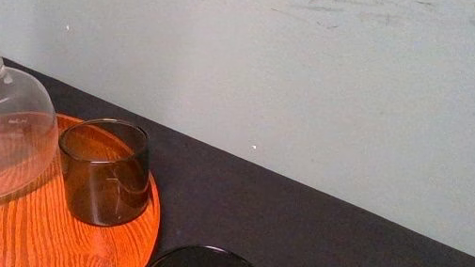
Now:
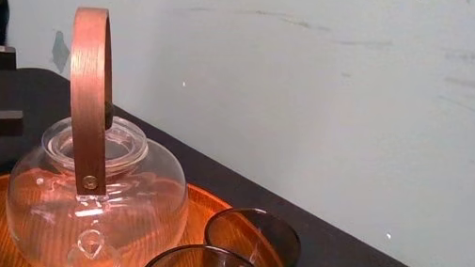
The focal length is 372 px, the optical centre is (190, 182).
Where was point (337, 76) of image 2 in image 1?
[193, 0]
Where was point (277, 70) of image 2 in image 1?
[145, 1]
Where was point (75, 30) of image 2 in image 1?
out of view
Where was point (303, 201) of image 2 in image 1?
[183, 127]
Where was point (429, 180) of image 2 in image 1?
[276, 88]
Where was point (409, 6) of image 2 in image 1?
out of view
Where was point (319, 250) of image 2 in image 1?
[192, 164]
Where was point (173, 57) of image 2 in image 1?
[53, 0]
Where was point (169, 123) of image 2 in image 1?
[60, 70]
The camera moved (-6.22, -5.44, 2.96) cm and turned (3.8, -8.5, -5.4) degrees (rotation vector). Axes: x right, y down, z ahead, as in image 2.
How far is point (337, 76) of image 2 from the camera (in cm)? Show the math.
Match in image 1: (193, 0)
Lens distortion: small
Corrected for the turn = (193, 0) rotated by (-3.8, 8.5, 5.4) degrees = (264, 31)
Parallax in x = 264 − 337 = -73 px
Pixels from centre = 264 − 190 = 74 px
Depth = (focal length × move right − pixels from centre × move ahead) / parallax = (372 × (-6.22) − 74 × 2.96) / (-73) = (-2313.84 − 219.04) / (-73) = -2532.88 / (-73) = 34.7 cm
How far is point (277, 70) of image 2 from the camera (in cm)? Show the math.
Match in image 1: (145, 1)
Lens distortion: small
Corrected for the turn = (145, 1) rotated by (-3.8, 8.5, 5.4) degrees = (216, 30)
Parallax in x = 216 − 277 = -61 px
Pixels from centre = 216 − 190 = 26 px
Depth = (focal length × move right − pixels from centre × move ahead) / parallax = (372 × (-6.22) − 26 × 2.96) / (-61) = (-2313.84 − 76.96) / (-61) = -2390.8 / (-61) = 39.2 cm
